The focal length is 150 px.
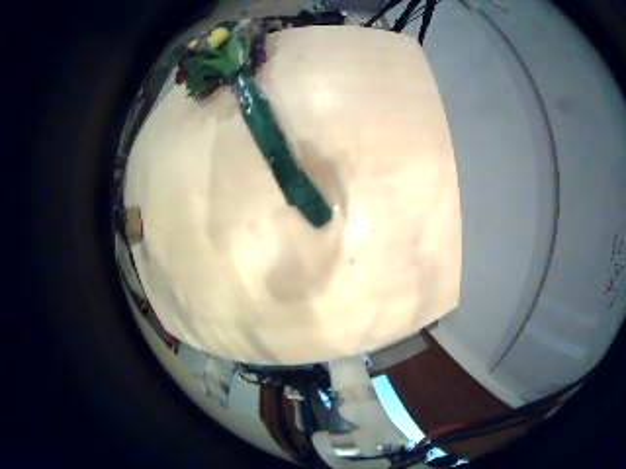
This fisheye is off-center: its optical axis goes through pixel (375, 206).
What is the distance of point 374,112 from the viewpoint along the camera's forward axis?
9.10 inches

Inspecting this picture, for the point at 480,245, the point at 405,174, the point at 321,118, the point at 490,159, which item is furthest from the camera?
the point at 480,245

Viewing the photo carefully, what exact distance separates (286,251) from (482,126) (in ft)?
2.917

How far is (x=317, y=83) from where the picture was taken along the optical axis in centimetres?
19.5

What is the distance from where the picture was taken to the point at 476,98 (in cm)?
53.2

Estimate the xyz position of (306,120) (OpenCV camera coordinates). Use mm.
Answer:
(-111, -137, 197)

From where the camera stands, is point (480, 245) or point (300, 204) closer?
point (300, 204)

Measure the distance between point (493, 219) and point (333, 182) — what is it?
2.651 ft

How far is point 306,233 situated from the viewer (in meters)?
0.210

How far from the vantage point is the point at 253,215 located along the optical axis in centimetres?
18.1

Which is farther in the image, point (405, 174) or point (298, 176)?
point (405, 174)

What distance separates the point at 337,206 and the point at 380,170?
0.300ft

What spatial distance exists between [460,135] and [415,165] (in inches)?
26.25

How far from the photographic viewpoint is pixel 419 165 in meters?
0.266

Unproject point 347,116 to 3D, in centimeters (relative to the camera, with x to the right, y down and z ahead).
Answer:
(-4.8, -15.0, 21.7)

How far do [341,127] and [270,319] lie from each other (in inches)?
14.54

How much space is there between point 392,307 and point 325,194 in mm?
262

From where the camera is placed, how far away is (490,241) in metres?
0.676

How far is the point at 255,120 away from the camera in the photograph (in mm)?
134

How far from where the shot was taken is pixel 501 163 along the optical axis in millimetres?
537

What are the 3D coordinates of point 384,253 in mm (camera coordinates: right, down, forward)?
(14, 83, 254)

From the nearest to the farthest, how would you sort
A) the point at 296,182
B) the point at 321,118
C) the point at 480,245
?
1. the point at 296,182
2. the point at 321,118
3. the point at 480,245
